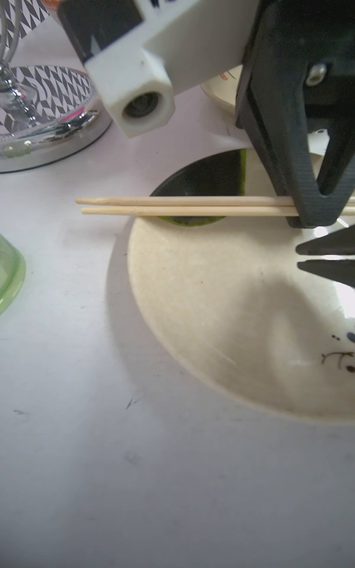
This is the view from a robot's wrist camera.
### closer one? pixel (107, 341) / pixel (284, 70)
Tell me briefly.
pixel (284, 70)

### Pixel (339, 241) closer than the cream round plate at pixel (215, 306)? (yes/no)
yes

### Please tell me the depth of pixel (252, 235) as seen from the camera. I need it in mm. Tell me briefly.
127mm from the camera.

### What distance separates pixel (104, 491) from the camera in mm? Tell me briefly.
Depth: 78mm.

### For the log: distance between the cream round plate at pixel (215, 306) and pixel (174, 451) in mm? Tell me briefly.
My estimate is 63mm.

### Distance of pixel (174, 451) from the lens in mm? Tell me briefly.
About 82mm.

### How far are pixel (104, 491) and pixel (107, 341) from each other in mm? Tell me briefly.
My estimate is 56mm.

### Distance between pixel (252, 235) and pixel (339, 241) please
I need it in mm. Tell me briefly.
Estimated: 67mm.

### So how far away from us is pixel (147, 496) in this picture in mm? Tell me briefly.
It's roughly 76mm from the lens.

